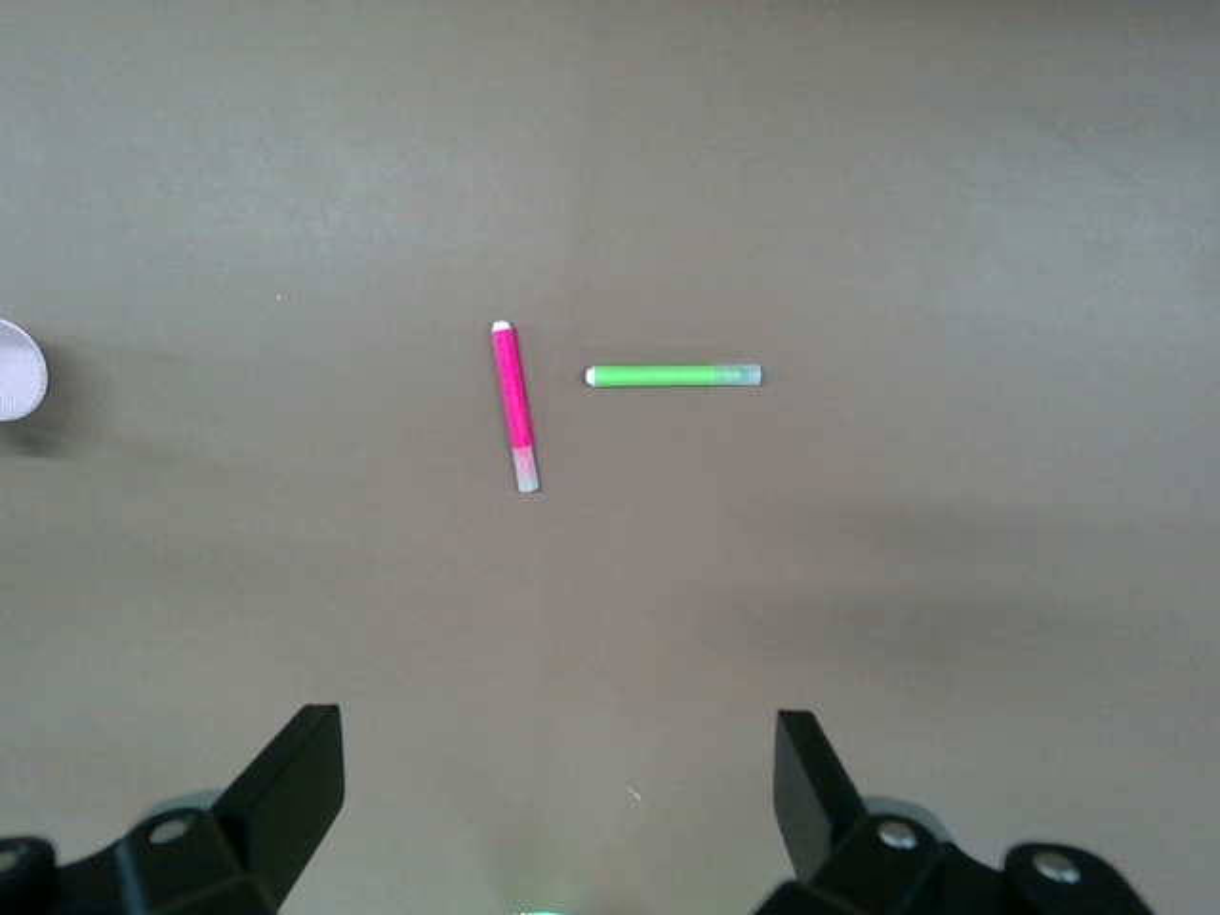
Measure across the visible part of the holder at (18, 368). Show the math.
True span ≈ 6.7 cm
Edges: (24, 332), (24, 418)
Apparent span = 418 - 332 = 86 px
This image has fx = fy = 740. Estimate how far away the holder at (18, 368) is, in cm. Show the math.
Distance = focal length · true span / apparent span = 740 · 6.7 / 86 = 57.7 cm
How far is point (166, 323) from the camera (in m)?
0.574
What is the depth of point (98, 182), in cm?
55.5
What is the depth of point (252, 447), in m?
0.591
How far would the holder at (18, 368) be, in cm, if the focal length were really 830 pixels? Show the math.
Distance = focal length · true span / apparent span = 830 · 6.7 / 86 = 64.7 cm
